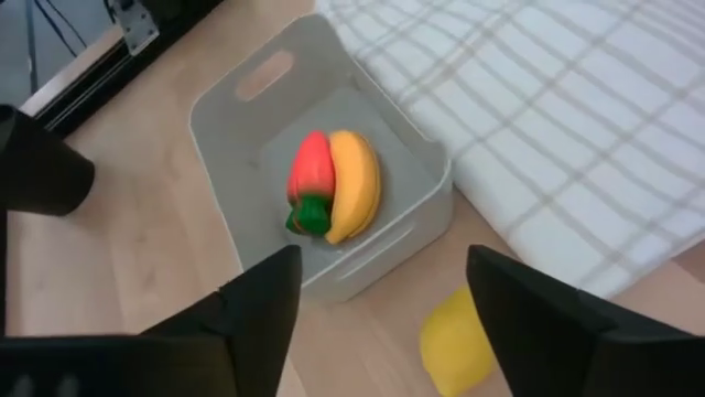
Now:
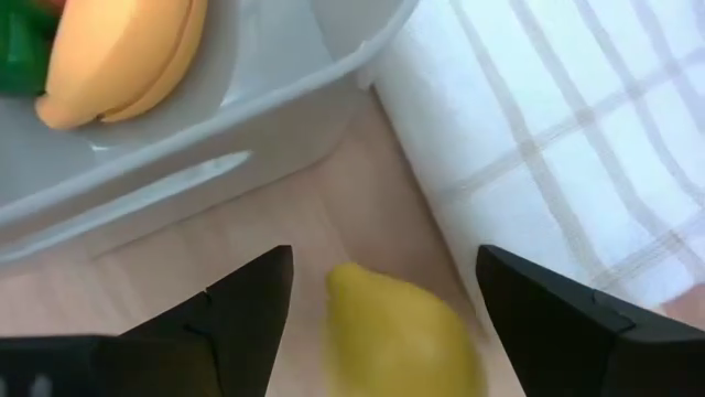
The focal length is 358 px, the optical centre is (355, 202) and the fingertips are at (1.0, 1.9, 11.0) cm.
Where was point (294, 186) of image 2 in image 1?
[433, 250]
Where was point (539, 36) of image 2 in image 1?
[534, 144]
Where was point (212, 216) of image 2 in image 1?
[398, 273]
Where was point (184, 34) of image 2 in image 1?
[376, 194]
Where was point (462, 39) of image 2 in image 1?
[492, 158]
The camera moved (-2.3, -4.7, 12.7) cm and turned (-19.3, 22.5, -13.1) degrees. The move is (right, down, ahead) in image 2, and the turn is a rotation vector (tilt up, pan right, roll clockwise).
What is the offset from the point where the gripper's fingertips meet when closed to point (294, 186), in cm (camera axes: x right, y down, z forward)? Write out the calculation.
In image 1: (433, 250)
Lens distortion: small
Corrected for the turn = (433, 250) rotated by (19.3, -22.5, 13.1) degrees = (292, 128)
Shift in y = 128 - 186 = -58 px
Pixels from centre = 128 - 202 = -74 px
Depth = (focal length * move down - pixels from centre * move ahead) / shift = (358 * (-4.7) - (-74) * 12.7) / (-58) = (-1682.6 - (-939.8)) / (-58) = -742.8 / (-58) = 12.8 cm
Right of the camera = (x - centre x) * depth / focal length = (294 - 355) * 12.8 / 358 = -2.2 cm
Down from the camera = (y - centre y) * depth / focal length = (186 - 202) * 12.8 / 358 = -0.6 cm
From the fingertips = (right, down, depth) - fingertips = (-2.2, -0.6, 12.8) - (1.0, 1.9, 11.0) = (-3.2, -2.5, 1.8) cm
Is that point where the fingertips would close? no
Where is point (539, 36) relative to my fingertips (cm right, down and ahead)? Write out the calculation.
In image 1: (534, 144)
Lens distortion: small
Corrected for the turn = (534, 144) rotated by (19.3, -22.5, 13.1) degrees = (411, 51)
Shift in x = 411 - 539 = -128 px
Pixels from centre = 411 - 355 = 56 px
Depth = (focal length * move right - pixels from centre * move ahead) / shift = (358 * (-2.3) - 56 * 12.7) / (-128) = (-823.4 - 711.2) / (-128) = -1534.6 / (-128) = 12.0 cm
Right of the camera = (x - centre x) * depth / focal length = (539 - 355) * 12.0 / 358 = 6.2 cm
Down from the camera = (y - centre y) * depth / focal length = (36 - 202) * 12.0 / 358 = -5.6 cm
From the fingertips = (right, down, depth) - fingertips = (6.2, -5.6, 12.0) - (1.0, 1.9, 11.0) = (5.2, -7.5, 1.0) cm
Is that point where the fingertips would close? no
